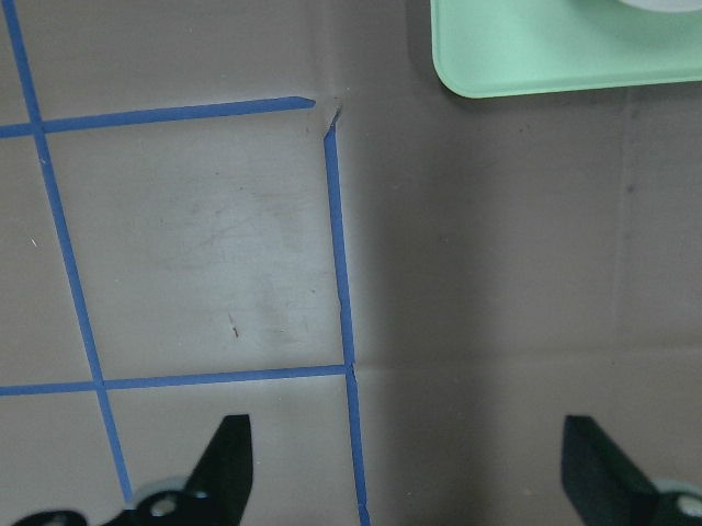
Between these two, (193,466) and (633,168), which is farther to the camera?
(193,466)

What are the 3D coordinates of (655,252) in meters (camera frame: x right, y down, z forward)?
(0.256, -0.008, 0.433)

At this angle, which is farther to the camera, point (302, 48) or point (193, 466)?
point (193, 466)

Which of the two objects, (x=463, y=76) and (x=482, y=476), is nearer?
(x=463, y=76)

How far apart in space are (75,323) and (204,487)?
41.4 cm

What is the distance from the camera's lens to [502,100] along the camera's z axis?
15.84 inches

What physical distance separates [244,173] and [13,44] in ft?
0.671

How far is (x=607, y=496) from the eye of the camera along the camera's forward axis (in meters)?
0.119

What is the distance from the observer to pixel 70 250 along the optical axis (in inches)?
17.44

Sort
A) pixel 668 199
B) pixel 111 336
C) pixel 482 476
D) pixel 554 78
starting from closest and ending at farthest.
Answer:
pixel 554 78 → pixel 668 199 → pixel 111 336 → pixel 482 476

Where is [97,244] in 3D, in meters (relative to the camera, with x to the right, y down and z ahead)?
(-0.225, -0.015, 0.441)

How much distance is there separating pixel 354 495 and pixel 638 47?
1.540 feet

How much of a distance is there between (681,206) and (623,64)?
129 mm

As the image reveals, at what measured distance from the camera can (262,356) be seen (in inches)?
18.41

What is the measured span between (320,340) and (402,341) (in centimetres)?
7.4

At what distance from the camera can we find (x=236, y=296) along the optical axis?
0.452m

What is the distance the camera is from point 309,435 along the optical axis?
489 mm

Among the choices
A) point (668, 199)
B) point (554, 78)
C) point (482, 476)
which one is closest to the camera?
point (554, 78)

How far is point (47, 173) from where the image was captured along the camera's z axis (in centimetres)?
42.6

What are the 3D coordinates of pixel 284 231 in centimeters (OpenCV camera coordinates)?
(-6.1, -2.6, 43.5)

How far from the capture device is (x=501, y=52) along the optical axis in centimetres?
39.0

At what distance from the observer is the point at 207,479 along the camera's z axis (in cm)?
11.3

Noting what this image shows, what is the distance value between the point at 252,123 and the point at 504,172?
0.209m
